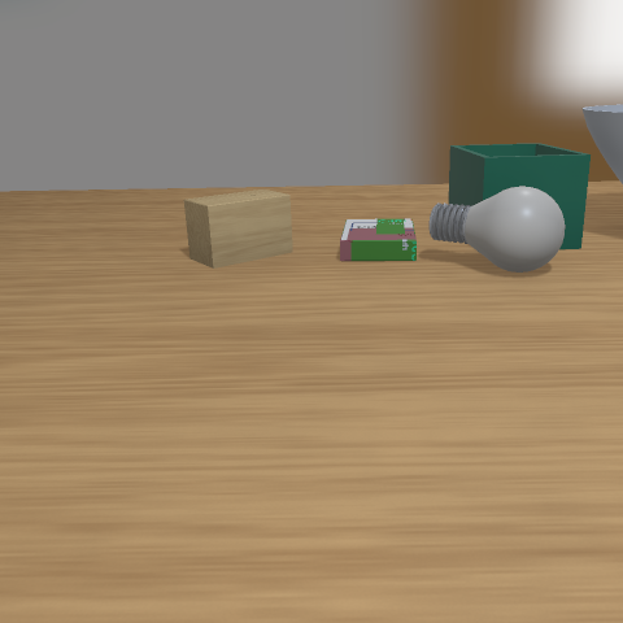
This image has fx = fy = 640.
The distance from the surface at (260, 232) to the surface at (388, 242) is 91 millimetres.
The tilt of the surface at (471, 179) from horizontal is 90 deg.
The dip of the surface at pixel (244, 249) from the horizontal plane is 90 deg.
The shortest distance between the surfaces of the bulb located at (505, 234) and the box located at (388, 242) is 11 millimetres.
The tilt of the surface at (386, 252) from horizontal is 90 deg.
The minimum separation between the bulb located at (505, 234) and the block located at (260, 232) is 103 millimetres.
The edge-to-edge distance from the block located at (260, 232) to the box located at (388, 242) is 37 millimetres.
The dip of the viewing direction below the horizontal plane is 19 deg.
